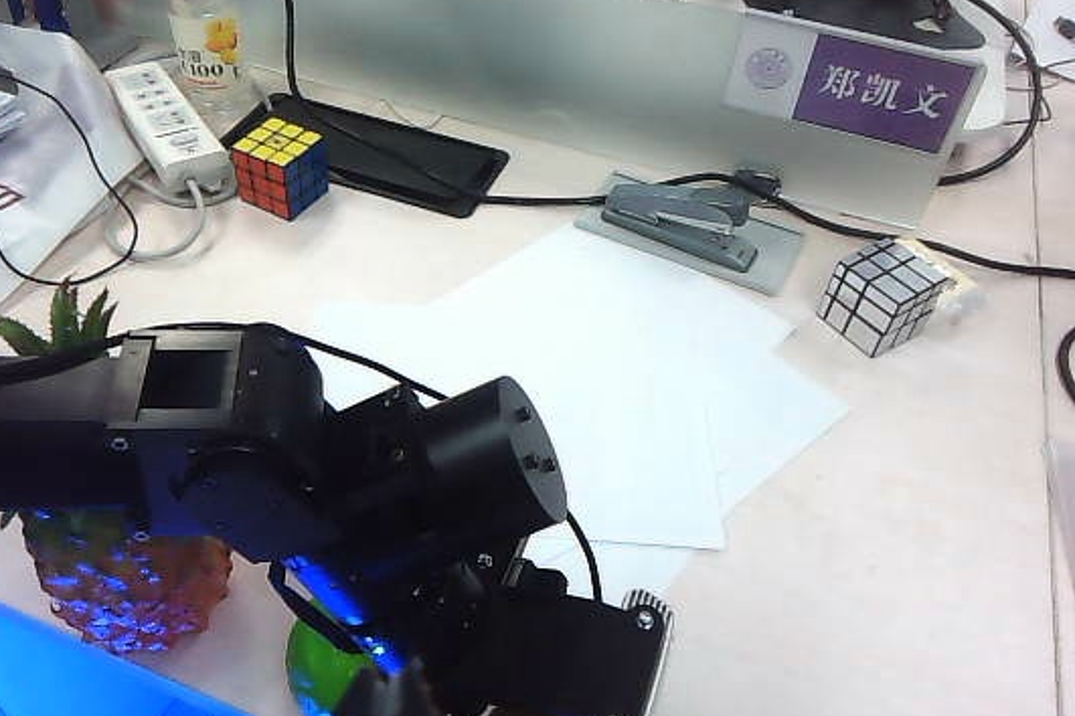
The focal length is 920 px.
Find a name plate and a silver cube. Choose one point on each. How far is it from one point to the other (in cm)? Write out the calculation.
Name plate: pixel (859, 87), depth ~ 75.3 cm
Silver cube: pixel (883, 292), depth ~ 68.4 cm
Offset in the image plane ~ 16.9 cm
Depth offset = 75.3 - 68.4 = 6.9 cm
Distance = sqrt(offset in the image plane**2 + depth offset**2) = sqrt(16.9**2 + 6.9**2) = 18.3 cm
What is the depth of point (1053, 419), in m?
0.673
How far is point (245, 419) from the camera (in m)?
0.309
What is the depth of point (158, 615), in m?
0.491
